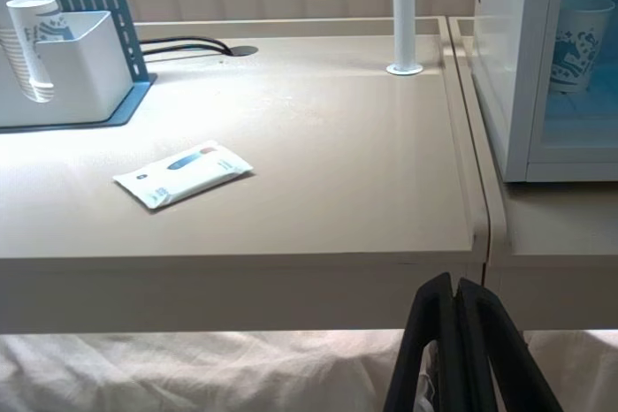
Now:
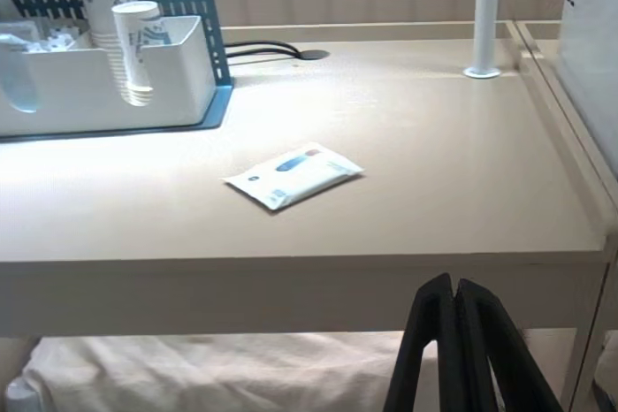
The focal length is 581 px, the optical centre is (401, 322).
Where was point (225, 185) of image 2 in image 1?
[114, 183]
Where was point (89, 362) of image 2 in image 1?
[7, 360]
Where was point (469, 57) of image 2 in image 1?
[393, 54]
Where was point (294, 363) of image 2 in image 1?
[212, 362]
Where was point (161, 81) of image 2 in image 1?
[62, 77]
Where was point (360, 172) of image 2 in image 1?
[249, 171]
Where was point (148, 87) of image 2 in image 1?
[48, 84]
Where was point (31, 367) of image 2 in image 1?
out of view
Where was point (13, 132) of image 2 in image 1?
out of view
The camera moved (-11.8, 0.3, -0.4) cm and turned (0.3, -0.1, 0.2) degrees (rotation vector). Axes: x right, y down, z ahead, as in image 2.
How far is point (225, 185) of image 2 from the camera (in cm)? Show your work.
In image 1: (114, 183)
Lens distortion: small
Without the rotation = (114, 183) rotated by (-0.3, 0.1, -0.2) degrees = (115, 187)
Shift in x = 115 - 225 = -110 px
Pixels from centre = 115 - 401 = -286 px
Depth = (focal length × move right - pixels from centre × move ahead) / shift = (581 × (-11.8) - (-286) × (-0.4)) / (-110) = (-6855.8 - 114.4) / (-110) = -6970.2 / (-110) = 63.4 cm
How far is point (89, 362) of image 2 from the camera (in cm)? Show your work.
In image 1: (7, 360)
Lens distortion: small
Without the rotation = (7, 360) rotated by (-0.3, 0.1, -0.2) degrees = (8, 364)
Shift in x = 8 - 89 = -81 px
Pixels from centre = 8 - 401 = -393 px
Depth = (focal length × move right - pixels from centre × move ahead) / shift = (581 × (-11.8) - (-393) × (-0.4)) / (-81) = (-6855.8 - 157.2) / (-81) = -7013 / (-81) = 86.6 cm
